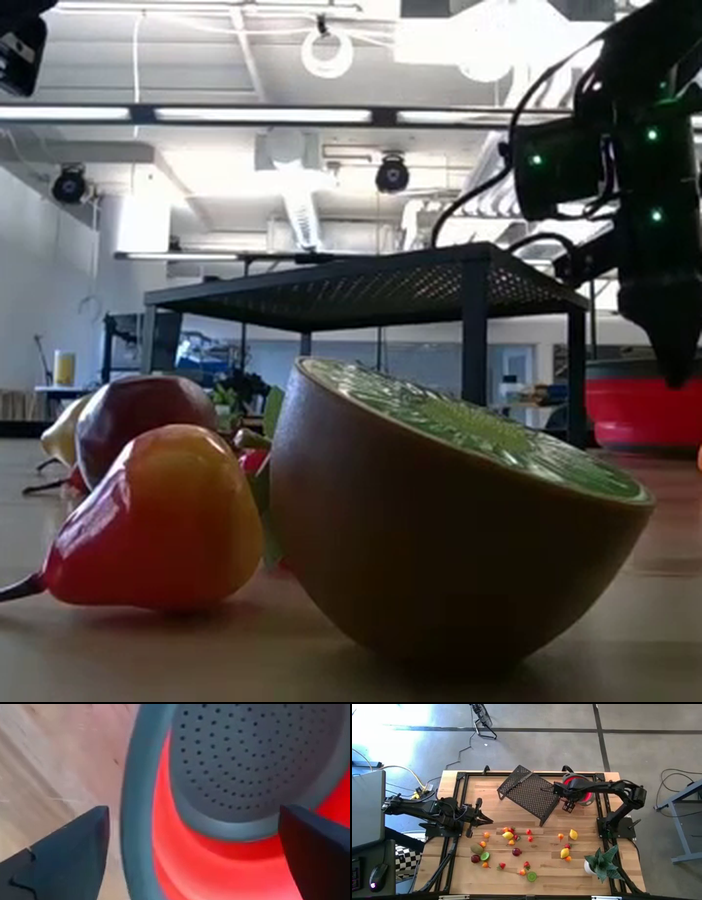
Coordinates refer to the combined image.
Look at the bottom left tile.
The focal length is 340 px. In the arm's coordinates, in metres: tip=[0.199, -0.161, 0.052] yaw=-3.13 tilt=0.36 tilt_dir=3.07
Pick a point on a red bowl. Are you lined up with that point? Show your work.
Red bowl: pixel (317, 728)
Spot straight below the gripper: (144, 749)
Error right in the picture: about 0.103 m
Error up in the picture: about 0.002 m
Picture right, in the arm's axes = (cos(yaw), sin(yaw)) = (cos(-3.13), sin(-3.13)) = (-1.000, -0.012)
Picture up, in the arm's axes = (-sin(yaw), cos(yaw)) = (0.012, -1.000)
Move = error right * picture right + error up * picture up = 0.103 * (-1.000, -0.012) + 0.002 * (0.012, -1.000) = (-0.103, -0.003) m
New position = tip + move = (0.199, -0.161) + (-0.103, -0.003) = (0.096, -0.164) m
Distance to move = sqrt((-0.103)^2 + (-0.003)^2) = 0.103 m
Lined up (within 0.02 m)? 0.103 >= 0.02, so no
